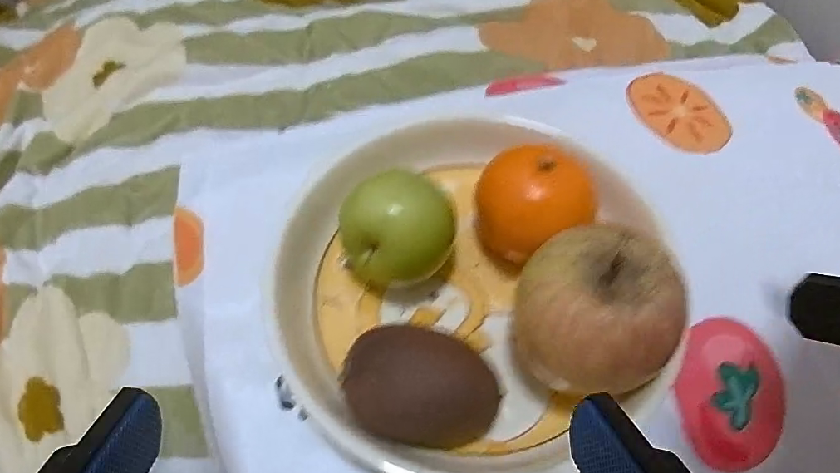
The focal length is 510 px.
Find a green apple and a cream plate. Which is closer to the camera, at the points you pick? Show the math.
Green apple: pixel (395, 224), depth ≈ 22.0 cm
Cream plate: pixel (317, 307), depth ≈ 24.9 cm
Depths: 22.0 < 24.9
Answer: green apple
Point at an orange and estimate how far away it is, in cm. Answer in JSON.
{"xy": [534, 190], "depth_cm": 21.8}
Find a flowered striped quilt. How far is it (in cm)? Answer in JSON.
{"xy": [12, 149], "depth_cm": 63.4}
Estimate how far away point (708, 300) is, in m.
0.233
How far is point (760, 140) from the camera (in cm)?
29.1
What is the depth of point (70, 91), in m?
0.692
